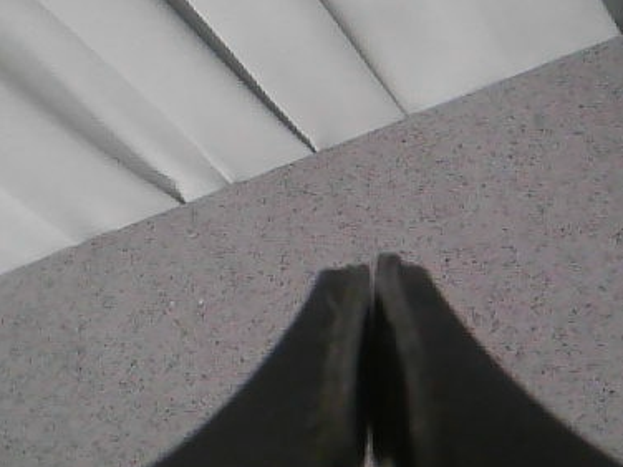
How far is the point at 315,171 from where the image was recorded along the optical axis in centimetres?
71.5

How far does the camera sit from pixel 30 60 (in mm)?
660

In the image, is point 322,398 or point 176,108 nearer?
point 322,398

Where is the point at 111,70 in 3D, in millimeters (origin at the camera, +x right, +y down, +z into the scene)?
(-158, -130, 649)

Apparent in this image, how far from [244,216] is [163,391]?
161 millimetres

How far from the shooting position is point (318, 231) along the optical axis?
0.673 m

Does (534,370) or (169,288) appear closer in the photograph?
(534,370)

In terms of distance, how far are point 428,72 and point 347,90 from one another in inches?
2.78

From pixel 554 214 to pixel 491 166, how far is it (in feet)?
0.235

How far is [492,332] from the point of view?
0.547 meters

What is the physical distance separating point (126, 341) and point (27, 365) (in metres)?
0.104

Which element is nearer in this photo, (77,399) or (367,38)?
(367,38)

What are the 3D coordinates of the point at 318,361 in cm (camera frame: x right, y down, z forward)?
(0.1, 1.4, 9.1)

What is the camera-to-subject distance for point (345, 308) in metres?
0.105

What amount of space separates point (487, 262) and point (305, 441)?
1.700ft

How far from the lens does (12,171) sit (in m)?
0.727

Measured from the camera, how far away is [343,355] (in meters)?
0.094

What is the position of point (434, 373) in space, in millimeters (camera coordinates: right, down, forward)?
(13, 15, 87)

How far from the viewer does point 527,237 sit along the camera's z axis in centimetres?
57.3

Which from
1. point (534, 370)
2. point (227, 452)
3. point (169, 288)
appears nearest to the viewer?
point (227, 452)

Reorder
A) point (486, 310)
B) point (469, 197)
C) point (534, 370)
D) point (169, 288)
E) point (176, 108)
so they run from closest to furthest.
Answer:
point (534, 370), point (486, 310), point (469, 197), point (176, 108), point (169, 288)

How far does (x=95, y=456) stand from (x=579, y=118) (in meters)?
0.448

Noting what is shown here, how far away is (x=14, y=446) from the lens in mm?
703
